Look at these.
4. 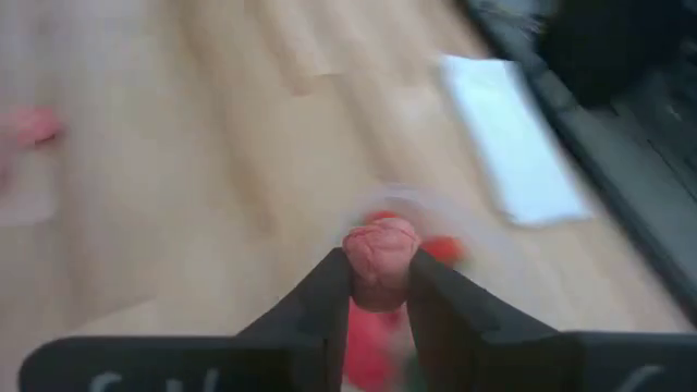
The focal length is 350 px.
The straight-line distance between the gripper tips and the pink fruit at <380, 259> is 0.013 meters.
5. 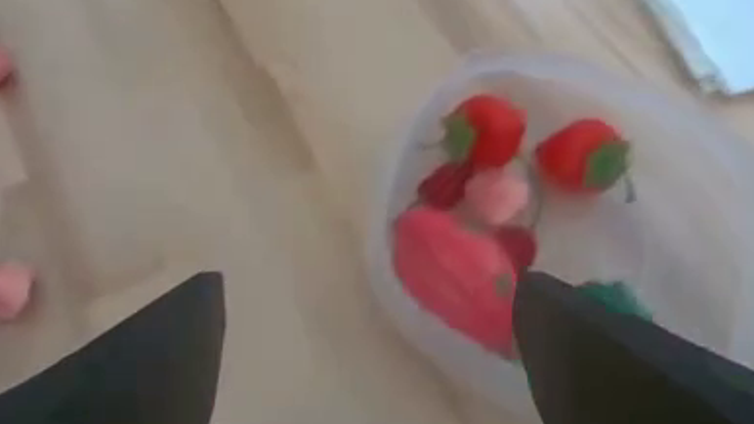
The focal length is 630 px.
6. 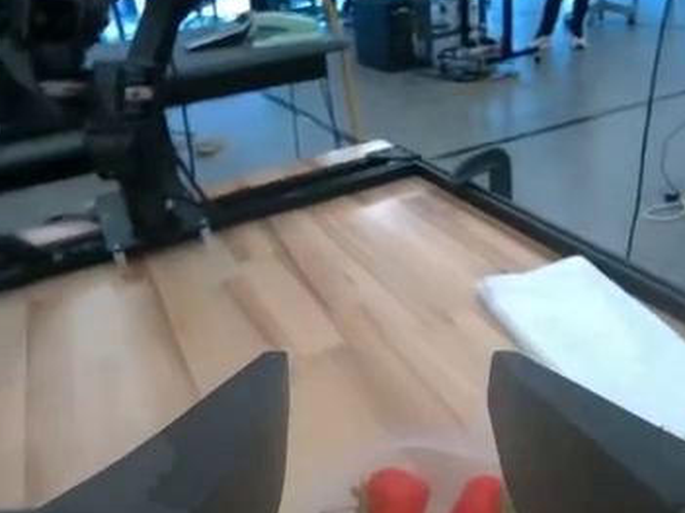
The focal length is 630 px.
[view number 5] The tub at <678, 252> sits 0.271 meters from the gripper's fingertips.
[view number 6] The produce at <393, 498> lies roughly 0.275 meters from the fingertips.
